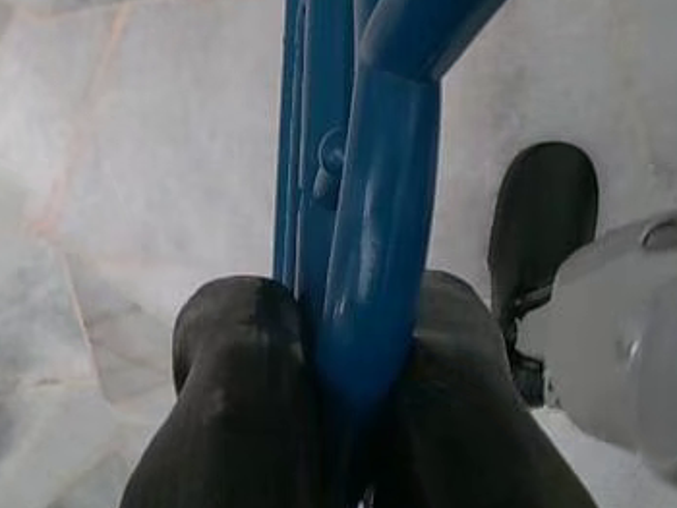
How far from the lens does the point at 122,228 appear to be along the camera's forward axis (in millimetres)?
660

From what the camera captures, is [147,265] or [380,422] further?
[147,265]

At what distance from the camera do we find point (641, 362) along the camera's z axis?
11.13 inches

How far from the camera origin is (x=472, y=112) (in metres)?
0.608

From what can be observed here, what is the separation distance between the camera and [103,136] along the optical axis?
2.131ft

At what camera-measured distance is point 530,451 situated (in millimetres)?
66

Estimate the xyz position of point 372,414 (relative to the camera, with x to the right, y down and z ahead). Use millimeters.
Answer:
(3, 15, 72)

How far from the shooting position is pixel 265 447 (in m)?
0.063

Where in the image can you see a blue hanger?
(360,84)

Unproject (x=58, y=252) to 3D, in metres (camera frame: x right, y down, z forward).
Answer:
(-0.247, -0.001, 0.673)

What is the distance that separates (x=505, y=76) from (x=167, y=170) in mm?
278

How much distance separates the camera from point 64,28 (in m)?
0.638

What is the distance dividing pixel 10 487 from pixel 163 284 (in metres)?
0.256

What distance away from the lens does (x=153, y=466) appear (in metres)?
0.065

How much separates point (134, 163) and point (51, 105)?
8.9 cm

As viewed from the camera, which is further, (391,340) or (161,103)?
(161,103)

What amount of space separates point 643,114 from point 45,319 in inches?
20.16

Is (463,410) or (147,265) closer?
(463,410)
